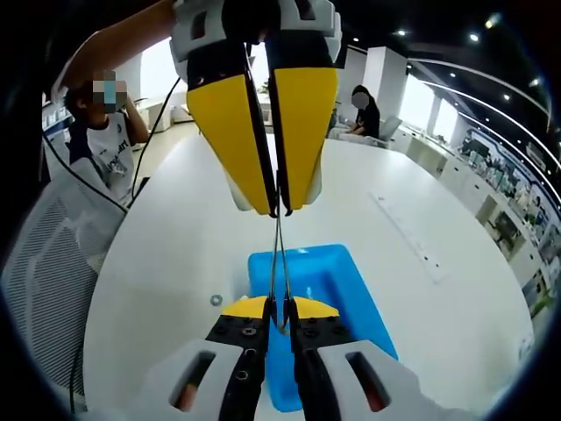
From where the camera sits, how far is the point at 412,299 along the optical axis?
0.712 ft

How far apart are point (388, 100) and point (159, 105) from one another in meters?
5.111

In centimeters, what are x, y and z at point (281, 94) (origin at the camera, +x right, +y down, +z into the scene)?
(0.0, -3.6, 4.7)

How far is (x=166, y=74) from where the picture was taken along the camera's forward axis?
2.780m

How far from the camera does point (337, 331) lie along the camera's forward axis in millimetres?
67

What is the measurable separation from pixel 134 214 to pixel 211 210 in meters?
0.173

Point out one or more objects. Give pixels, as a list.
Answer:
- tweezers [277,253]

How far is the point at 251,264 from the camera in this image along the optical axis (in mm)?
190

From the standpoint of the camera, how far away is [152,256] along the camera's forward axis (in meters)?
0.229

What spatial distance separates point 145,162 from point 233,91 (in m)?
2.978

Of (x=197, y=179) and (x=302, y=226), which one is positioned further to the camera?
(x=197, y=179)

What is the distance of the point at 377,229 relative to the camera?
34.0 cm

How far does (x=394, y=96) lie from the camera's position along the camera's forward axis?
303.4cm

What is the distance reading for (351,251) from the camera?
289 millimetres

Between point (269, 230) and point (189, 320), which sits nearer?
point (189, 320)

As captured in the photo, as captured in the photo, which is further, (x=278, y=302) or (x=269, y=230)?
(x=269, y=230)

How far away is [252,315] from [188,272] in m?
0.184

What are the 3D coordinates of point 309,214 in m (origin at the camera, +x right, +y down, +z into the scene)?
(0.052, -0.001, 0.352)
